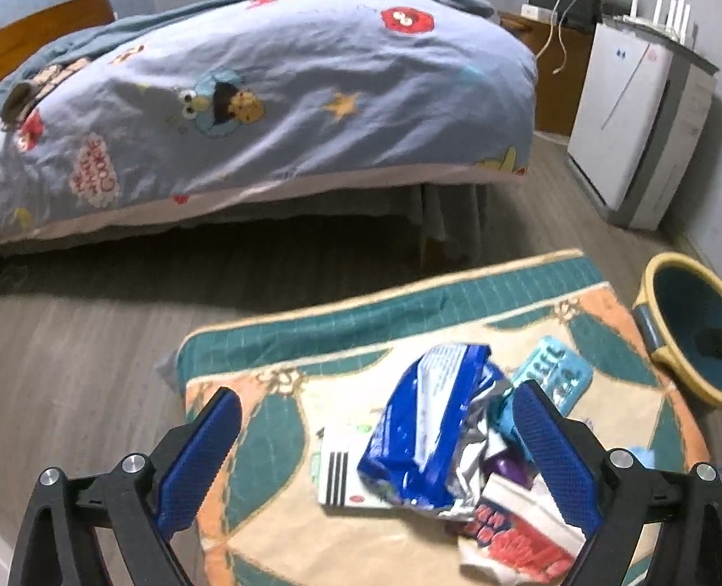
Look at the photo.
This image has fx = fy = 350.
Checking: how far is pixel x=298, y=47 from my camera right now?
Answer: 40.7 cm
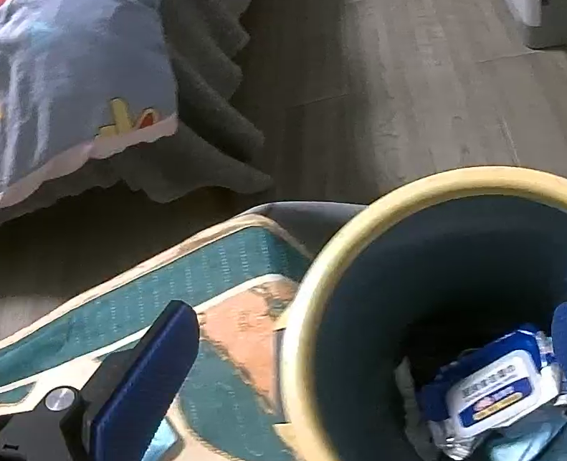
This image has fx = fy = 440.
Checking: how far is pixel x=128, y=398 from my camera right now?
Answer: 8.2 cm
